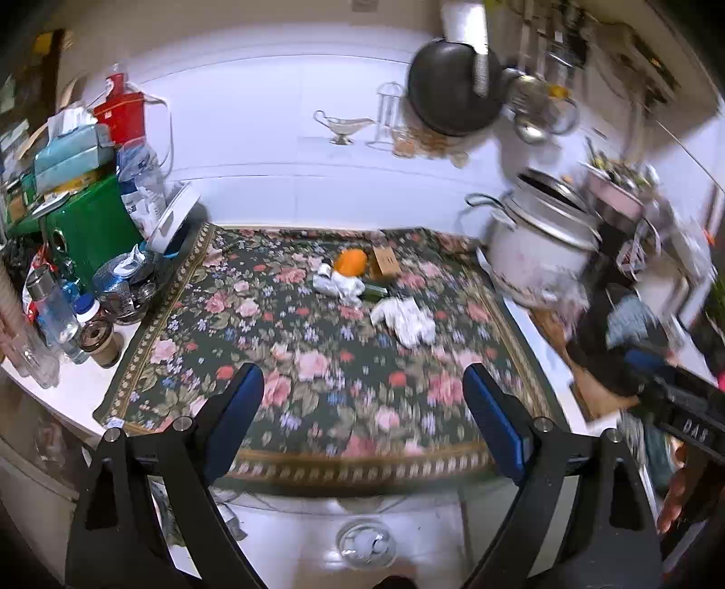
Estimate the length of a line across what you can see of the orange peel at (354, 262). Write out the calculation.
Actual size ~ 6.9 cm
Edge pixels: (335, 260), (367, 264)
Size in the image = sqrt((367 - 335)**2 + (264 - 260)**2) = 32 px
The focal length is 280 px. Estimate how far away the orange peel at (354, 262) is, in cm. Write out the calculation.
Distance from the camera = focal length * actual size / size in the image = 280 * 6.9 / 32 = 60.4 cm
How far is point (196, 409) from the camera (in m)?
0.31
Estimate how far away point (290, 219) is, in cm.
65.5
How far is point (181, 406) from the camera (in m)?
0.31
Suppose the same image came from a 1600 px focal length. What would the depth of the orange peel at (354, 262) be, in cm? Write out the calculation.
Distance from the camera = focal length * actual size / size in the image = 1600 * 6.9 / 32 = 345.0 cm
